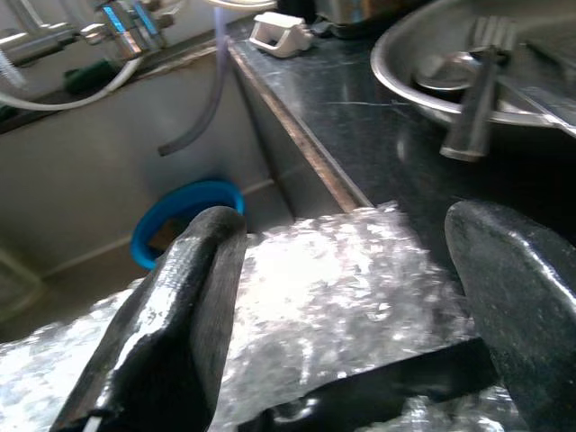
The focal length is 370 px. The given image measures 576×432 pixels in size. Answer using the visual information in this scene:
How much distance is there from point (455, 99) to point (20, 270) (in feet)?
1.976

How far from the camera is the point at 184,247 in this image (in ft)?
0.240

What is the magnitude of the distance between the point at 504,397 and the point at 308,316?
0.047 metres

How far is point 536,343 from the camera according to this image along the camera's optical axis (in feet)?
0.216

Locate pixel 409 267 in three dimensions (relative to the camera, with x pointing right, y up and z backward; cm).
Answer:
(3.4, -1.6, -10.2)

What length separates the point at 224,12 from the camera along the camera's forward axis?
421mm

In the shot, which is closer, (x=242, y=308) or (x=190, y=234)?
(x=190, y=234)

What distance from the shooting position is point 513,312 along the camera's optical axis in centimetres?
7.3

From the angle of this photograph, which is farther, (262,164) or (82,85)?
(262,164)

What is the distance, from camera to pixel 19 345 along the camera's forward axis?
115mm

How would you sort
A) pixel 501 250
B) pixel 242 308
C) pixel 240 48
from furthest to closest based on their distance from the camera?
pixel 240 48
pixel 242 308
pixel 501 250

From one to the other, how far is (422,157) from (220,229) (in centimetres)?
11.4

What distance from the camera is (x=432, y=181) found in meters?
0.151

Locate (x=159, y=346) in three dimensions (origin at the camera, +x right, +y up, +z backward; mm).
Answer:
(-20, -21, -56)

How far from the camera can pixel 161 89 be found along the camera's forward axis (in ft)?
1.486

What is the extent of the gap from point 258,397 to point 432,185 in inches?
4.24

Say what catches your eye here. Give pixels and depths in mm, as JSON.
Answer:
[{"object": "bubble wrap sheet", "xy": [333, 298], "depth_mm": 100}]

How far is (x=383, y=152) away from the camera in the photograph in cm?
17.5
